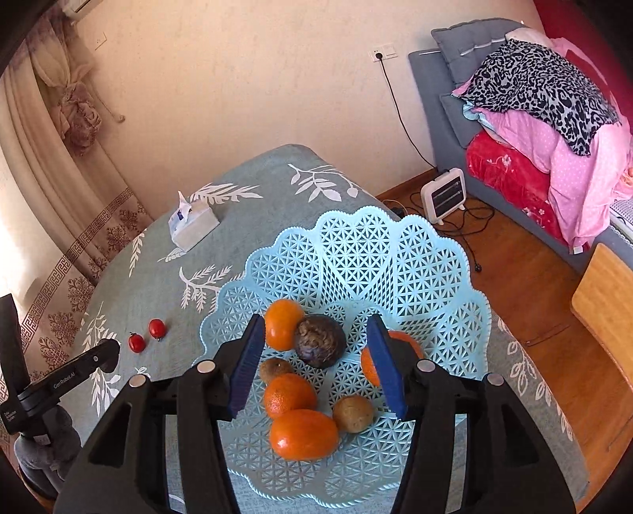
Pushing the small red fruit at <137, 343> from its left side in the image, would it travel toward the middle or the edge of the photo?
the middle
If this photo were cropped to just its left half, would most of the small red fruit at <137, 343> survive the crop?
yes
